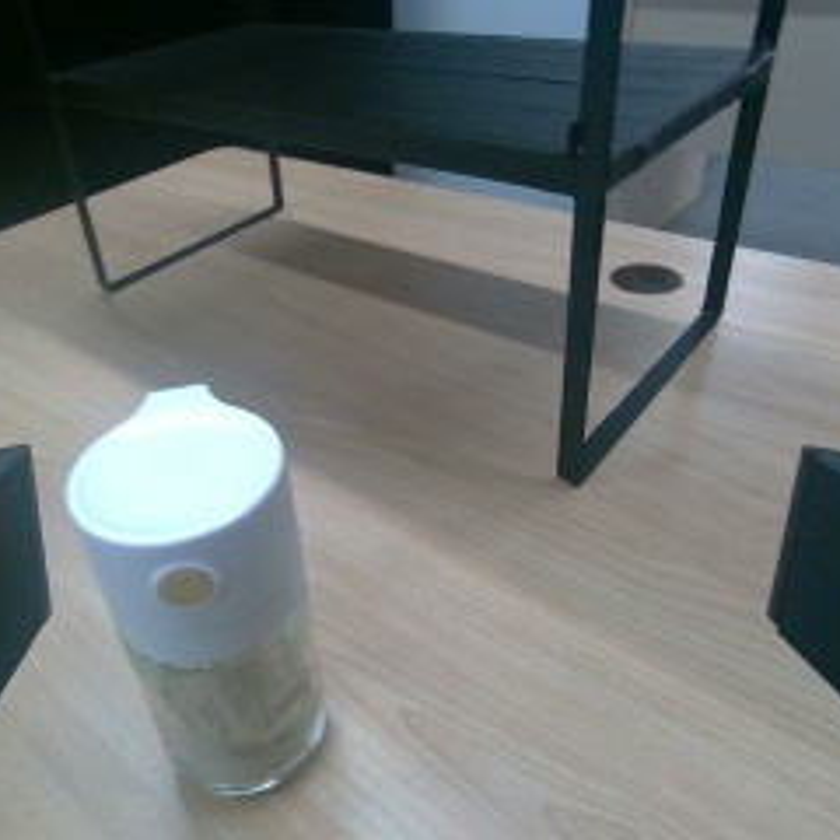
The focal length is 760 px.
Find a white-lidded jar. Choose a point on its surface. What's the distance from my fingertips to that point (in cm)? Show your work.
Where the fingertips would meet: pixel (398, 464), depth ≈ 11.2 cm
White-lidded jar: pixel (176, 484), depth ≈ 23.1 cm
Forward = object depth − fingertip depth = 23.1 − 11.2 = 11.9 cm
Right of the fingertips ≈ -5.8 cm
Down from the fingertips ≈ 1.3 cm
Distance = √(forward² + right² + down²) = √(11.9² + (-5.8)² + 1.3²) = 13.3 cm
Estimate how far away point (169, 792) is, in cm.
30.6
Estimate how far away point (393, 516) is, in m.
0.431
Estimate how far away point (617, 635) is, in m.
0.350
